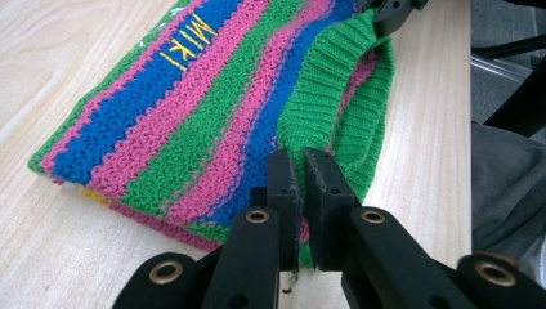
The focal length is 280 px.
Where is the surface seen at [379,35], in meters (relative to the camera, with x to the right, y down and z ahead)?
(0.048, -0.054, 0.126)

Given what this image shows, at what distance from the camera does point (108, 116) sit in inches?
3.79

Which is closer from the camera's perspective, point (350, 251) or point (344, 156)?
point (350, 251)

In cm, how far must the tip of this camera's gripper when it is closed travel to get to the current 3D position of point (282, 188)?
3.7

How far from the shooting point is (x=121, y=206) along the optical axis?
11.8cm

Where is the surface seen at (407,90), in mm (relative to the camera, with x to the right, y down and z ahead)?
(84, -40, 173)

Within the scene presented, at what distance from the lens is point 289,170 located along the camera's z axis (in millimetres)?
86

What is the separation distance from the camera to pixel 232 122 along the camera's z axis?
0.362 feet

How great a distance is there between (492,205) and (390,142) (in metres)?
0.181

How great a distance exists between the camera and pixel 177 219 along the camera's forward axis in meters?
0.091

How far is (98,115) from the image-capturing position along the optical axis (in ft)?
0.313

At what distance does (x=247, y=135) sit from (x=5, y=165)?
0.111 meters

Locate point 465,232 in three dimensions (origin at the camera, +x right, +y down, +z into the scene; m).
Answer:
(0.096, 0.039, 0.139)

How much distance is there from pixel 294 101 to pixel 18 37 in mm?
159

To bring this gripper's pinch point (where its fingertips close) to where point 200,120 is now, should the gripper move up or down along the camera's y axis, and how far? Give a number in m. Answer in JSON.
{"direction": "up", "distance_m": 0.021}

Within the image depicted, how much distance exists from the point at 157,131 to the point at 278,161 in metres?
0.044

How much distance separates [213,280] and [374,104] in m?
0.108

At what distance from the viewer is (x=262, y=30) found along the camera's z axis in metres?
0.152

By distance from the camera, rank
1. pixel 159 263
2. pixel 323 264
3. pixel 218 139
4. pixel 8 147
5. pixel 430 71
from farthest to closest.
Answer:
pixel 430 71, pixel 8 147, pixel 218 139, pixel 323 264, pixel 159 263

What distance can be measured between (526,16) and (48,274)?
2.438m

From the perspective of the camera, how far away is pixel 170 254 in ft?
0.199

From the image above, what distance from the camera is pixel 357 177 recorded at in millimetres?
118

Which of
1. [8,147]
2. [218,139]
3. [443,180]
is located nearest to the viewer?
[218,139]

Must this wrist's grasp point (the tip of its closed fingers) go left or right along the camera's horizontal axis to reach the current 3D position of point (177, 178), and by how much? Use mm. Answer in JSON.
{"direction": "left", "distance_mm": 42}

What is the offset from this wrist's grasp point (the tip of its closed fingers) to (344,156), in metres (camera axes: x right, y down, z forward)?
(0.020, -0.007, 0.003)
